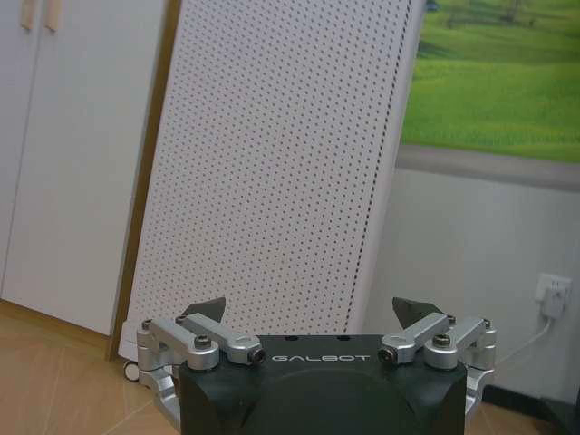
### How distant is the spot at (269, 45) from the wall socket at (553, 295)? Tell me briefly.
I'd say 104.5cm.

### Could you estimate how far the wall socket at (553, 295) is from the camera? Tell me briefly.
Somewhere near 103.5cm.

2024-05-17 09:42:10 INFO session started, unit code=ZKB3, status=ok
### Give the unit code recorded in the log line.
The unit code is ZKB3.

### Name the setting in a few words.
An indoor room with a brown floor

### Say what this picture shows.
A robot gripper is in front of a white perforated board standing in a room, with a white cabinet on the left and a green landscape picture on the right.

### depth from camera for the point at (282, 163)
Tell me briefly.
76.4cm or so.

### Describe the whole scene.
A black and silver gripper marked GALBOT is at the bottom of the view, facing a tall white board covered in small holes. To the left is a white cabinet with light wooden handles, and to the right a green grassy picture hangs above a plug in a wall socket. The floor is a light brown colour.

